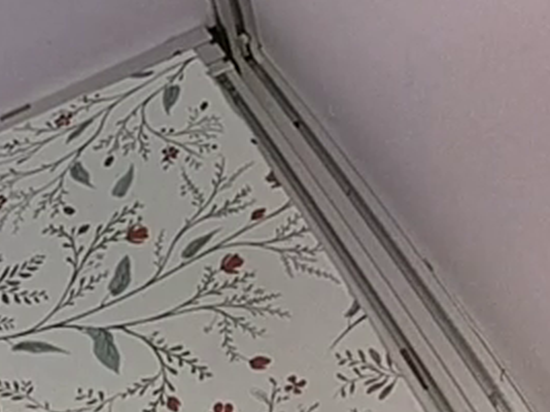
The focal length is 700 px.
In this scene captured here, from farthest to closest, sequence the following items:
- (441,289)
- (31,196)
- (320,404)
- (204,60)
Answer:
(204,60) → (31,196) → (441,289) → (320,404)

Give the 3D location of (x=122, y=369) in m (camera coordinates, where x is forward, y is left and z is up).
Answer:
(0.424, 0.093, -0.103)

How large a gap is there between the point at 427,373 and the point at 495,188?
0.392 ft

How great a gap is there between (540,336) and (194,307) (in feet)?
0.698

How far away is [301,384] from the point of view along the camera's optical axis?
1.329 ft

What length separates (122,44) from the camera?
0.615 m

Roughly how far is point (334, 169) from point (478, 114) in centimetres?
21.1

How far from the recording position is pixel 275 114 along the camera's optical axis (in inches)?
22.34

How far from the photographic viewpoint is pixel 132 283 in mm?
462

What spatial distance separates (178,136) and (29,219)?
5.14 inches

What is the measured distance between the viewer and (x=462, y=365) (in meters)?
0.404

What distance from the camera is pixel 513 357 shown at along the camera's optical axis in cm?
40.1

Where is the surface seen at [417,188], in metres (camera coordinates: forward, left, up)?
(0.445, -0.091, 0.010)

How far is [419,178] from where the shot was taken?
437 mm

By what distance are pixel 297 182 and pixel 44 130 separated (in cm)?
22.1

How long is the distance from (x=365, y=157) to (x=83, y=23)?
0.271 metres

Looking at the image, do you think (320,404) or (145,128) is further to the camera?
(145,128)

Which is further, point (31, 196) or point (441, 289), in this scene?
point (31, 196)

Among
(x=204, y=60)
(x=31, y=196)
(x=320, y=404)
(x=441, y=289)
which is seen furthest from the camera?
(x=204, y=60)

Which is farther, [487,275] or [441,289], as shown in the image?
[441,289]

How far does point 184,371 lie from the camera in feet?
1.377

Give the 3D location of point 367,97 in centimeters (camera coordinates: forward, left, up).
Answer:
(46.0, -6.2, 7.0)

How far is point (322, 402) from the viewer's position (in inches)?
15.63
